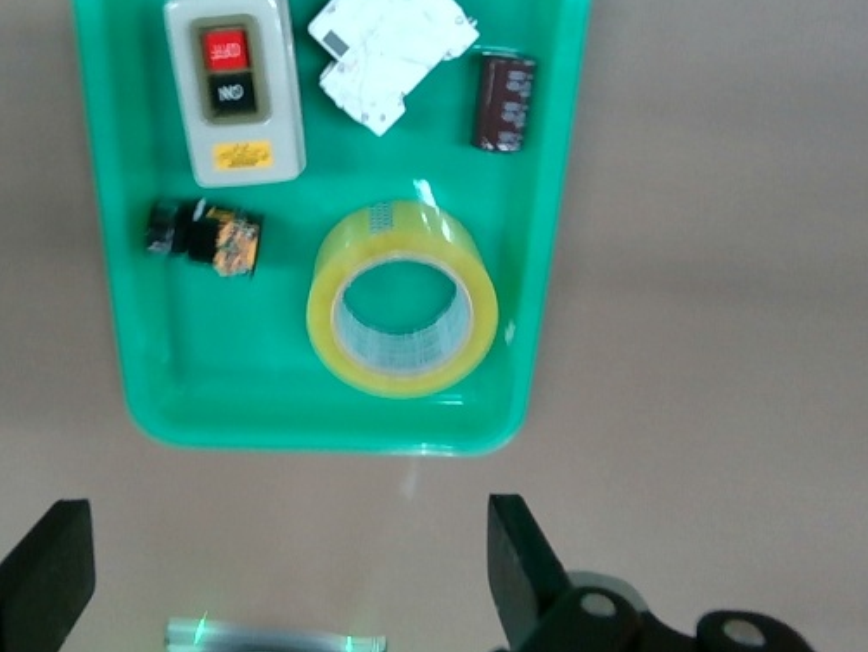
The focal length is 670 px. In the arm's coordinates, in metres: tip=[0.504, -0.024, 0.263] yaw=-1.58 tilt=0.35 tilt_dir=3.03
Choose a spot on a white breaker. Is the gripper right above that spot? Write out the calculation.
White breaker: pixel (381, 47)
Where the gripper would land: (333, 172)
Error right in the image ≈ 0.026 m
Error up in the image ≈ 0.077 m
Image right, in the arm's axes = (cos(yaw), sin(yaw)) = (cos(-1.58), sin(-1.58)) = (-0.009, -1.000)
Image up, in the arm's axes = (-sin(yaw), cos(yaw)) = (1.000, -0.009)
Move = error right · image right + error up · image up = 0.026 · (-0.009, -1.000) + 0.077 · (1.000, -0.009) = (0.077, -0.027) m
Target = tip + move = (0.504, -0.024) + (0.077, -0.027) = (0.581, -0.051) m
Distance to move = √(0.077² + (-0.027)²) = 0.082 m
Lined up (within 0.02 m)? 0.082 ≥ 0.02, so no
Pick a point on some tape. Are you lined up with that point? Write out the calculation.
Tape: pixel (402, 300)
Where the gripper would land: (333, 172)
Error right in the image ≈ 0.043 m
Error up in the image ≈ -0.088 m
Image right, in the arm's axes = (cos(yaw), sin(yaw)) = (cos(-1.58), sin(-1.58)) = (-0.009, -1.000)
Image up, in the arm's axes = (-sin(yaw), cos(yaw)) = (1.000, -0.009)
Move = error right · image right + error up · image up = 0.043 · (-0.009, -1.000) + (-0.088) · (1.000, -0.009) = (-0.088, -0.042) m
Target = tip + move = (0.504, -0.024) + (-0.088, -0.042) = (0.416, -0.066) m
Distance to move = √((-0.088)² + (-0.042)²) = 0.098 m
Lined up (within 0.02 m)? 0.098 ≥ 0.02, so no
